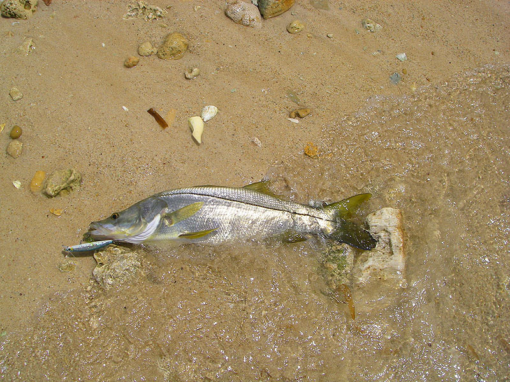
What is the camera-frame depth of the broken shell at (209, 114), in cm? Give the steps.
Opposite edges: (201, 112), (218, 112)
Physical size parallel to the image plane ~ 4.4 cm
Size in pixels = 218 - 201 = 17 px
Focal length ~ 560 px
Depth = focal length * physical size / size in pixels = 560 * 4.4 / 17 = 144.9 cm
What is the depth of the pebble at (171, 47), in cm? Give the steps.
Opposite edges: (158, 47), (188, 47)
Physical size parallel to the image plane ~ 8.1 cm
Size in pixels = 188 - 158 = 30 px
Depth = focal length * physical size / size in pixels = 560 * 8.1 / 30 = 151.2 cm
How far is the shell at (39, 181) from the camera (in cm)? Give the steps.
Opposite edges: (41, 170), (33, 192)
Physical size parallel to the image plane ~ 5.7 cm
Size in pixels = sqrt((41 - 33)**2 + (192 - 170)**2) = 23 px
Depth = focal length * physical size / size in pixels = 560 * 5.7 / 23 = 138.8 cm
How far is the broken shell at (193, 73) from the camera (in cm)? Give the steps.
Opposite edges: (184, 76), (200, 70)
Physical size parallel to the image plane ~ 4.7 cm
Size in pixels = sqrt((200 - 184)**2 + (76 - 70)**2) = 17 px
Depth = focal length * physical size / size in pixels = 560 * 4.7 / 17 = 154.8 cm
